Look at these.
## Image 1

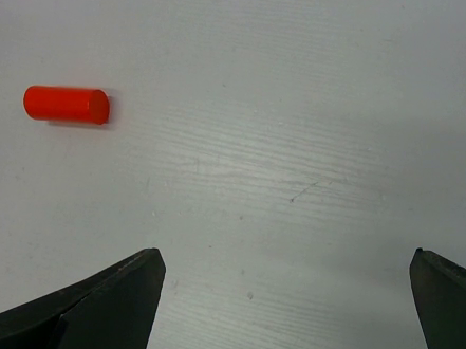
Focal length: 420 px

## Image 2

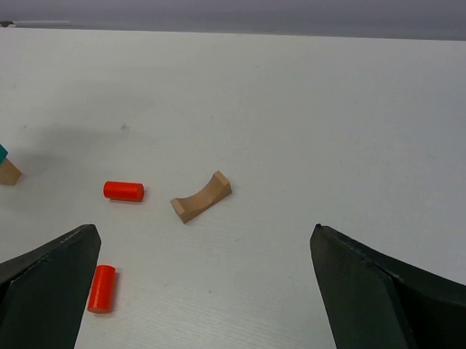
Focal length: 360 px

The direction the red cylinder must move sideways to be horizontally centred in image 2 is right.
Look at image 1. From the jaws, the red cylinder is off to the left as seen in the photo.
